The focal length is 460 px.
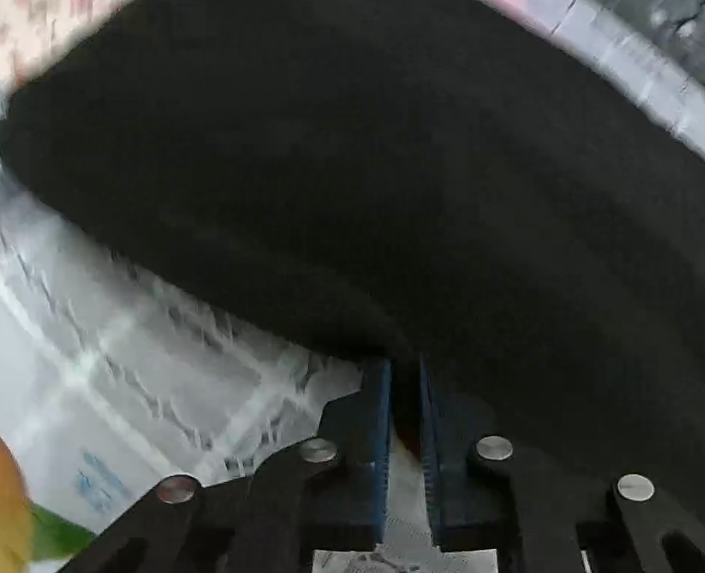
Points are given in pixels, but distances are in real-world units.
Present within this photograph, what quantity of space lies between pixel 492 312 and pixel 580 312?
0.035 meters

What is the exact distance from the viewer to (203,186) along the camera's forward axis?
0.434ft

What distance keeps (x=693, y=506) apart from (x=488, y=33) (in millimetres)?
254

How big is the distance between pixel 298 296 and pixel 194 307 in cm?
3.1

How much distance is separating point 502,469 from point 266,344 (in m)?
0.076

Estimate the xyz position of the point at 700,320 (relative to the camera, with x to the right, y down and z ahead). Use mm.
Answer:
(147, 18, 155)

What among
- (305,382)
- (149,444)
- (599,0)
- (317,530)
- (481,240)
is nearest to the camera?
(317,530)

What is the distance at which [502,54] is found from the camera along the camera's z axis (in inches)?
8.35

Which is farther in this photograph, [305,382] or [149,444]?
[305,382]

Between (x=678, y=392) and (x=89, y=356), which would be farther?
(x=678, y=392)

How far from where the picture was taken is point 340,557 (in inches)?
4.02

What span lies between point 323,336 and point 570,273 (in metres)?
0.091

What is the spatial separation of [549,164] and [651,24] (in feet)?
0.899

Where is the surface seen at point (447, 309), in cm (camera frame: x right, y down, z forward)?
(2.8, 0.7, 13.6)

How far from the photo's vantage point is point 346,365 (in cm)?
13.0

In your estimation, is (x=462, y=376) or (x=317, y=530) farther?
(x=462, y=376)

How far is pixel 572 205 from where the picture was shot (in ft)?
0.552

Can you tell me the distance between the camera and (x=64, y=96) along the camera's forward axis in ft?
0.436

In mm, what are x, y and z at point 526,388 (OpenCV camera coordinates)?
(52, 32, 131)

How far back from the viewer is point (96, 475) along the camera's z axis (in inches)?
3.74

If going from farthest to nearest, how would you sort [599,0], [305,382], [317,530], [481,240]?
[599,0] → [481,240] → [305,382] → [317,530]

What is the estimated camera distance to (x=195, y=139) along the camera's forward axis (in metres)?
0.138

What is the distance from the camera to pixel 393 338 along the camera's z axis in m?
0.122
